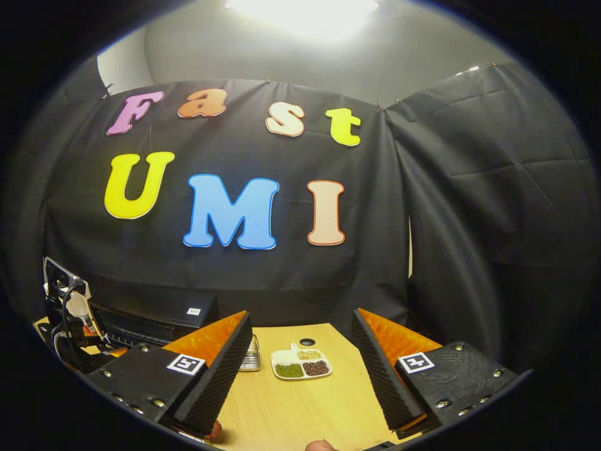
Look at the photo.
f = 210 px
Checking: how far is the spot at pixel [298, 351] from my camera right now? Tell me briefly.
Roughly 0.471 m from the viewpoint.
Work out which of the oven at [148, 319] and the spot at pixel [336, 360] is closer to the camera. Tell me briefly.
The oven at [148, 319], it seems.
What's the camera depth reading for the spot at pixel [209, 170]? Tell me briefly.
Depth: 0.651 m.
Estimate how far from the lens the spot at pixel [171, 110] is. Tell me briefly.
Roughly 0.623 m from the viewpoint.
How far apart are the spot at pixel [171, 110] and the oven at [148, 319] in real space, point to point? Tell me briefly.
Around 0.921 m.
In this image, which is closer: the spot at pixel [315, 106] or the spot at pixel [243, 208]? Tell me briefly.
Going with the spot at pixel [243, 208].
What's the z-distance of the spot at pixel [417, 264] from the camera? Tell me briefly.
Maybe 0.759 m.
